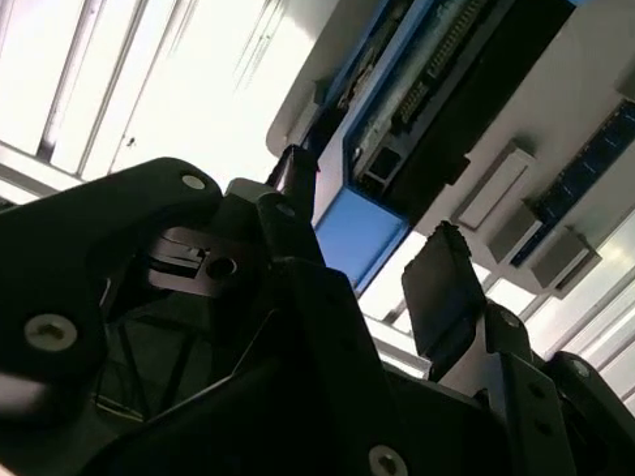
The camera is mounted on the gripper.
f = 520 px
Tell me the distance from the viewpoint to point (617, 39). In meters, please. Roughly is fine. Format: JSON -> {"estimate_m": 0.26}
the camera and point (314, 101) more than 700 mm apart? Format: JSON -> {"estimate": false}
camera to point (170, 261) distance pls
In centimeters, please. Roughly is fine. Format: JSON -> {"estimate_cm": 10}
